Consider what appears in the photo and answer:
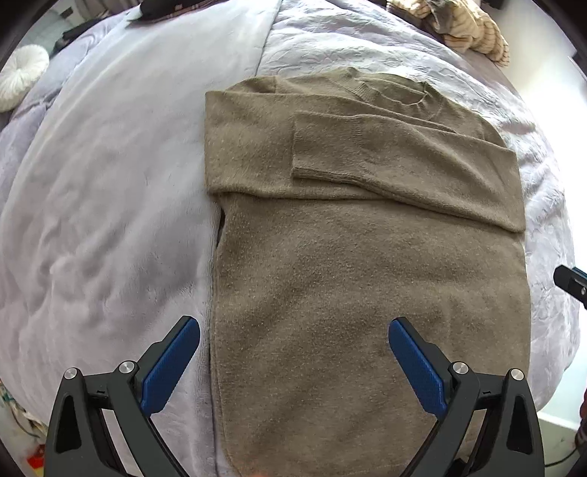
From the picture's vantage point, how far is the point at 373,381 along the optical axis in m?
0.184

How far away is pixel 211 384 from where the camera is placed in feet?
0.603

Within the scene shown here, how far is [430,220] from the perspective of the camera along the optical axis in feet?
0.782

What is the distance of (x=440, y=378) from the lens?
58 mm

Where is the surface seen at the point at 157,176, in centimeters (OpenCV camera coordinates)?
(-16.4, -7.8, 24.1)

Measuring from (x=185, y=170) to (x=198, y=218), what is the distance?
0.067 metres

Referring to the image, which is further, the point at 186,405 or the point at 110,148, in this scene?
the point at 110,148

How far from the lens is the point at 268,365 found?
0.190 metres

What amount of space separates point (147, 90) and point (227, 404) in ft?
1.489

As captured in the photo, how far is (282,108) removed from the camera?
256 mm

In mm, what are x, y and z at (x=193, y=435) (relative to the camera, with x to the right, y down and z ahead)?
(-105, 204, 159)

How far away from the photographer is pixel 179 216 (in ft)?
0.753

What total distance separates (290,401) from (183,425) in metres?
0.125

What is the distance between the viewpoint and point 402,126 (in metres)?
0.256

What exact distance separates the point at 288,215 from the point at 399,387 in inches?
8.33

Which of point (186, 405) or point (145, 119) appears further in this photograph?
point (145, 119)

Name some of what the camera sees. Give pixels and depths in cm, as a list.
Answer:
- brown sweater (366, 280): 21.6 cm
